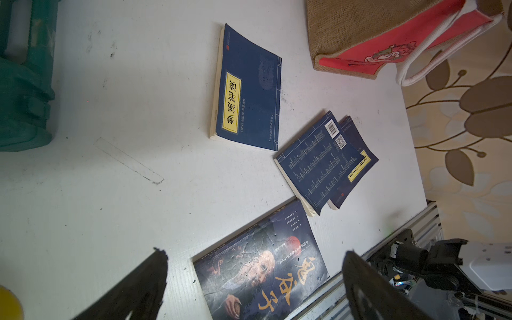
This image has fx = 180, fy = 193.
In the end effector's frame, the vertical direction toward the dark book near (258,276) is down.
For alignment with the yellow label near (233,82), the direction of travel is left.
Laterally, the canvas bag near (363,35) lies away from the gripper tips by 214 mm to the right.
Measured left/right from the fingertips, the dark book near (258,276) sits 5 mm to the right.
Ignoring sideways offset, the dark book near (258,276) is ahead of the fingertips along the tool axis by 115 mm.
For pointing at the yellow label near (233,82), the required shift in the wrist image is up.
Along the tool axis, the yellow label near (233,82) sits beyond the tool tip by 265 mm.
